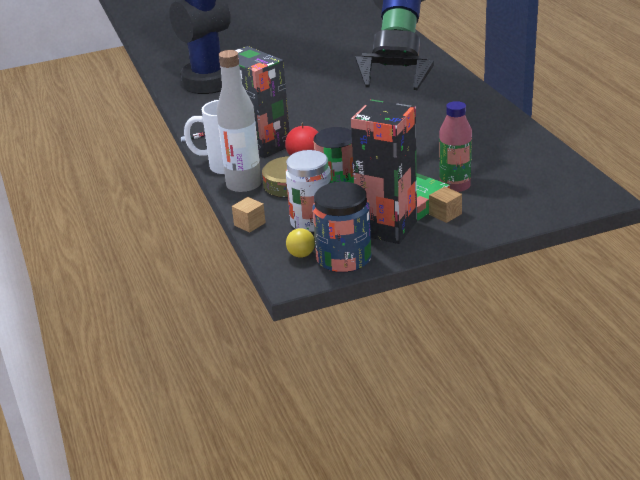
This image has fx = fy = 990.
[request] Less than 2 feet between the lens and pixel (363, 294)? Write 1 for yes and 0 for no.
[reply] 0
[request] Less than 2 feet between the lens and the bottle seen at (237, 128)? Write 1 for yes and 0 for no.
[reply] 0
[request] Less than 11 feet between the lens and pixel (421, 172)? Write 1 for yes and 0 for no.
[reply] 1
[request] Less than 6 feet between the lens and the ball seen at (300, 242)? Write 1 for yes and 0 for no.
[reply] 1
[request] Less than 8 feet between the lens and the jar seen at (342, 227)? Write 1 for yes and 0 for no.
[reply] 1
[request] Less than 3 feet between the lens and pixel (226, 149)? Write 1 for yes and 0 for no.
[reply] 0
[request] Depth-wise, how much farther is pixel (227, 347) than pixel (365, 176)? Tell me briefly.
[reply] Estimated 4.3 feet.
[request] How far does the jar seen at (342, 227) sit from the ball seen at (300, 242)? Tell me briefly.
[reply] It comes to 0.3 feet.
